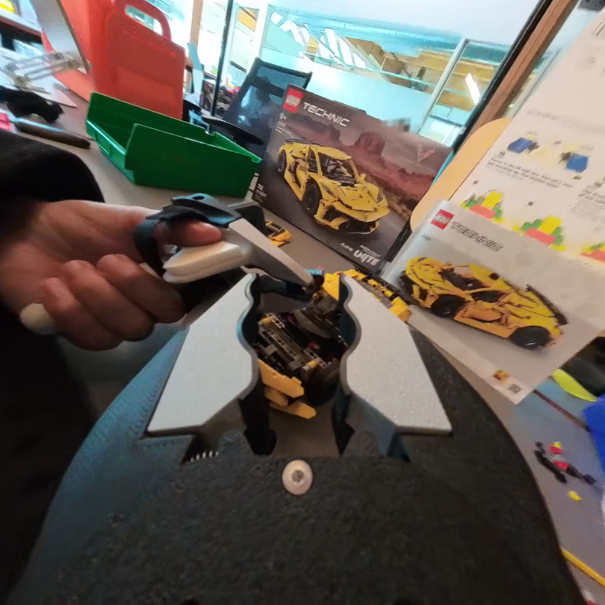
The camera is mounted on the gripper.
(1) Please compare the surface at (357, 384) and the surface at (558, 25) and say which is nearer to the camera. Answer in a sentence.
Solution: That's the surface at (357, 384).
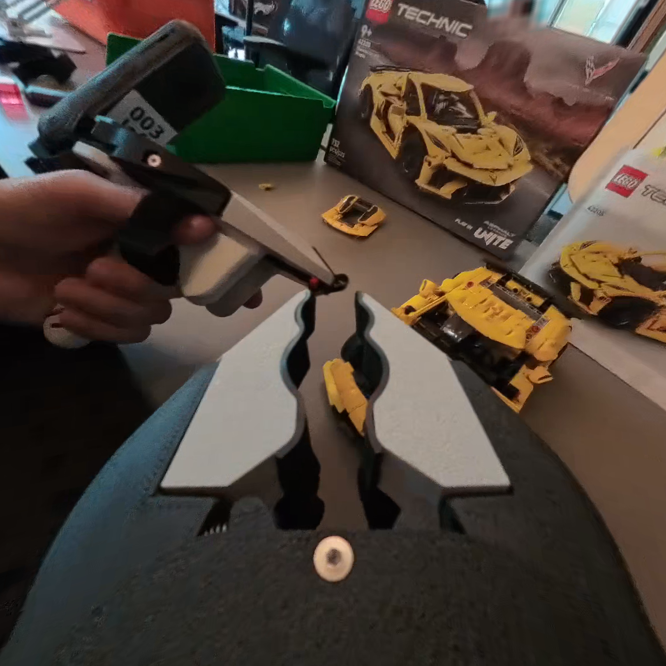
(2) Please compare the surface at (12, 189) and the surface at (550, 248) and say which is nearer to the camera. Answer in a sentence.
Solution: That's the surface at (12, 189).
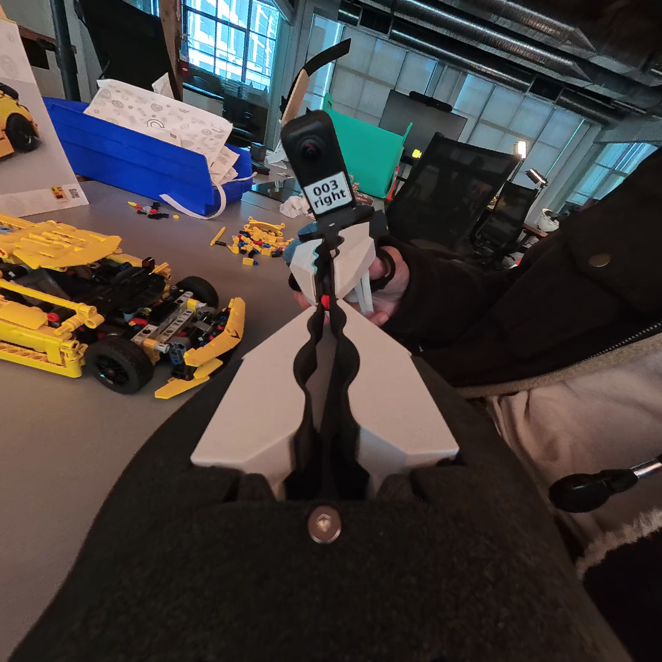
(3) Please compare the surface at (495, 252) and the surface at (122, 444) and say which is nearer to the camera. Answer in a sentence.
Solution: That's the surface at (122, 444).
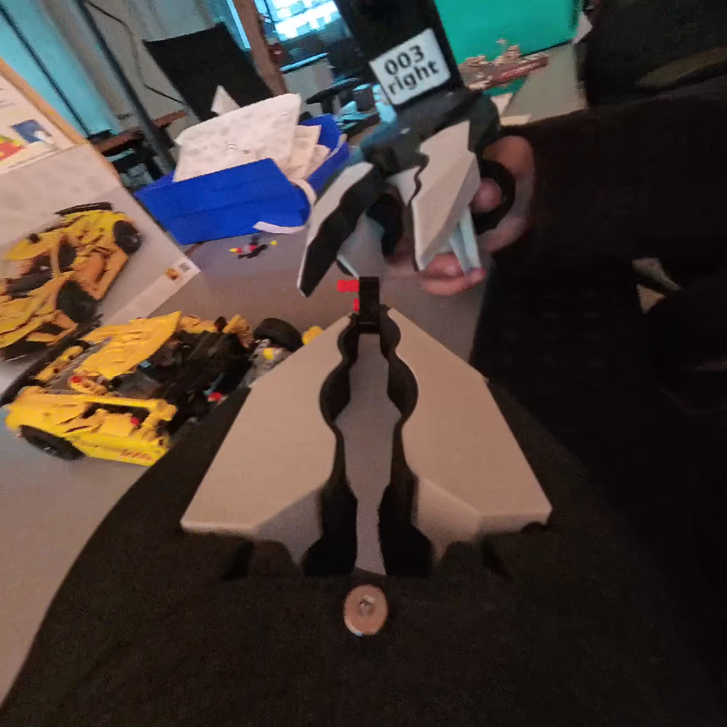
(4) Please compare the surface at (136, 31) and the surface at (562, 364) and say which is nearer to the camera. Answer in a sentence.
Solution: That's the surface at (562, 364).
